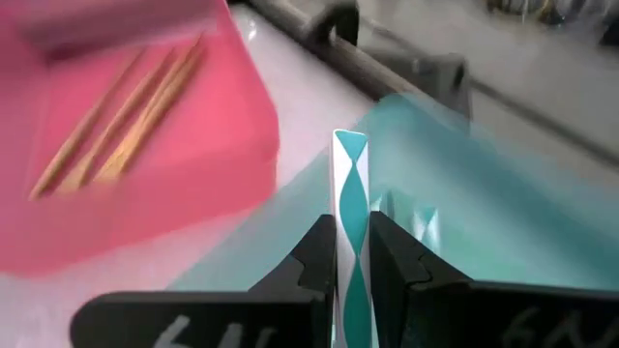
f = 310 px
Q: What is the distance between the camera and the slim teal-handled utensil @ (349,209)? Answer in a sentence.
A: Along the camera's viewing axis, the slim teal-handled utensil @ (349,209) is 96 millimeters out.
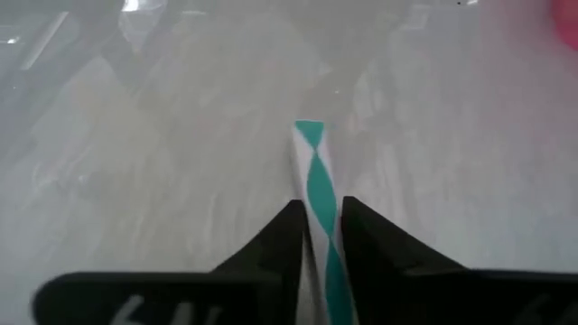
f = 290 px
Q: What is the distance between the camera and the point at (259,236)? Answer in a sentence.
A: Along the camera's viewing axis, the point at (259,236) is 75 millimeters out.
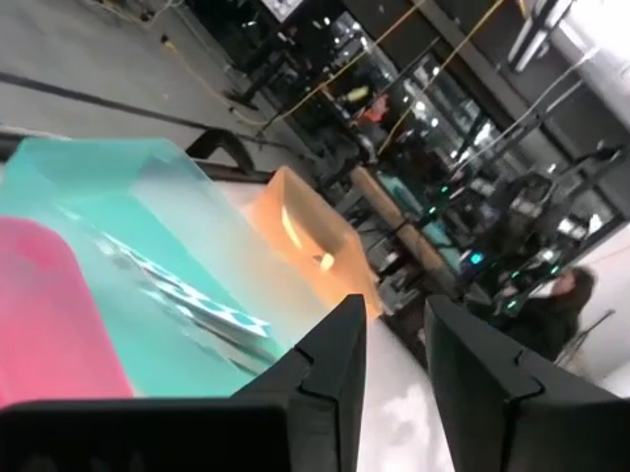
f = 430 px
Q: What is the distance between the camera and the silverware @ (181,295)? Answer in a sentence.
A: Along the camera's viewing axis, the silverware @ (181,295) is 381 millimeters out.
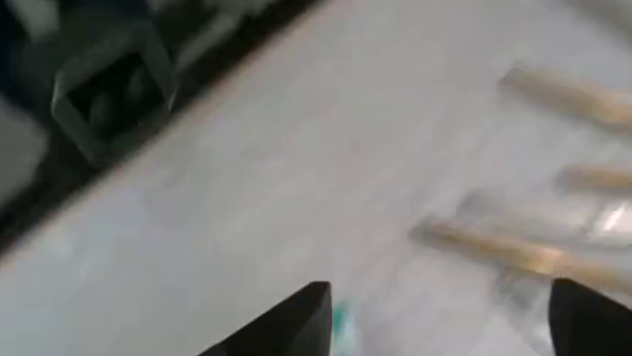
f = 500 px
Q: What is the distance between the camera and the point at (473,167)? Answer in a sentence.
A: Along the camera's viewing axis, the point at (473,167) is 242 millimeters out.
